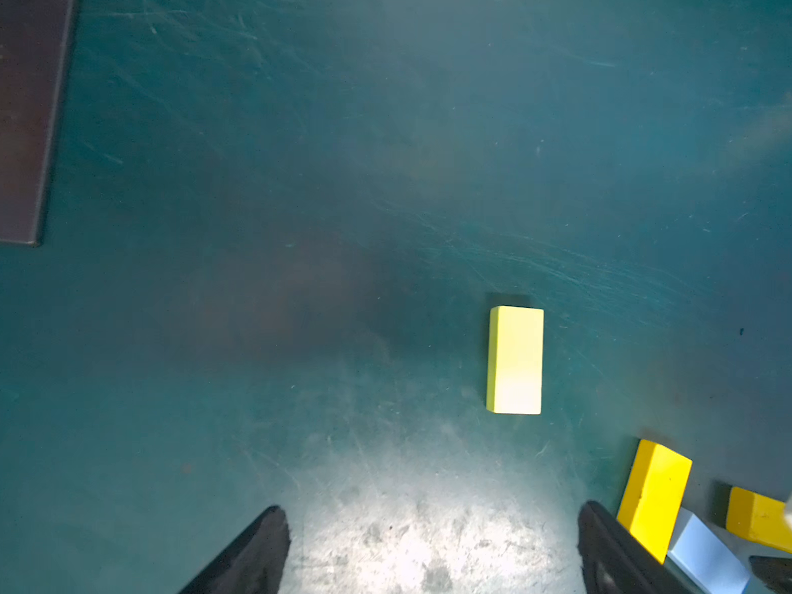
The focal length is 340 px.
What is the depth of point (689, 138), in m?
0.254
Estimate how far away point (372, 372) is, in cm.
19.8
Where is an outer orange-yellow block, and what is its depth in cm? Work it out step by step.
Location: (660, 469)
Edge pixels: (624, 493), (679, 508)
Apparent span = √((679 − 624)² + (508 − 493)²) = 57 px
True span ≈ 3.6 cm
Depth = focal length × true span / apparent span = 340 × 3.6 / 57 = 21.5 cm
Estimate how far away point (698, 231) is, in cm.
25.0
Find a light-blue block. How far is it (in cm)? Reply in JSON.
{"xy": [701, 555], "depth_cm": 22.2}
